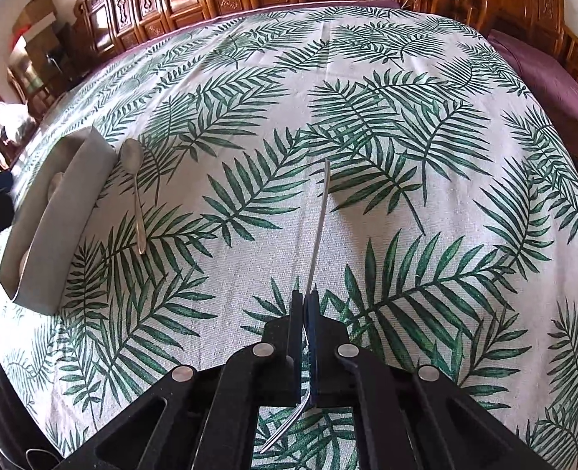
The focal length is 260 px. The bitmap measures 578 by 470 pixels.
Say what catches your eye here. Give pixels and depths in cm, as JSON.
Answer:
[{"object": "cloth", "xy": [452, 247], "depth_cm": 13.9}]

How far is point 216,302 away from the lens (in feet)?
0.499

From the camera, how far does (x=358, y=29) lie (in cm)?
30.1

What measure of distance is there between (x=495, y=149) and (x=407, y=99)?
9.7 cm

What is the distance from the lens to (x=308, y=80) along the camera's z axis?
0.240 m

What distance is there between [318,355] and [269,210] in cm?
11.3

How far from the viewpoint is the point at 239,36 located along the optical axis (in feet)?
1.161

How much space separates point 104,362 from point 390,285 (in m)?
0.216

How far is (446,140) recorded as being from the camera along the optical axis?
176mm

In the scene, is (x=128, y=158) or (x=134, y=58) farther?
(x=134, y=58)

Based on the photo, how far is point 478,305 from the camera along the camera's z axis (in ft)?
0.392

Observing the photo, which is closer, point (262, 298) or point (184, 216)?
point (262, 298)

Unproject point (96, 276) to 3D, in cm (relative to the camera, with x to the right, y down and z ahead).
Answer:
(-17.2, 3.6, 18.0)

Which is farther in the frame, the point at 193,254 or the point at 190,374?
the point at 193,254

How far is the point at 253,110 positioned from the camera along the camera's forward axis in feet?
0.755

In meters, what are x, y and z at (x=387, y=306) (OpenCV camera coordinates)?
(0.055, 0.040, 0.133)

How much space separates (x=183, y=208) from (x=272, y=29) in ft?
1.234

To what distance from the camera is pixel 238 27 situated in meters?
0.386
